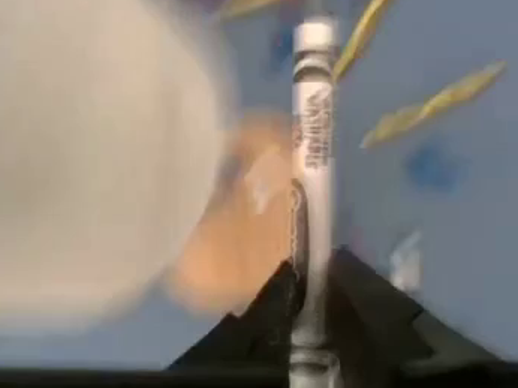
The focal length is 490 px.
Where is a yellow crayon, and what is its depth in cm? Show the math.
Location: (403, 119)
Edges: (362, 139), (499, 74)
Size in pixels = √((499 - 362)² + (139 - 74)²) = 152 px
Actual size ≈ 9.9 cm
Distance = focal length · actual size / size in pixels = 490 · 9.9 / 152 = 31.9 cm
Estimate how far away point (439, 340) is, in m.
0.065
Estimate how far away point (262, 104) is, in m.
0.402
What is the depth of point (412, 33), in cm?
35.6
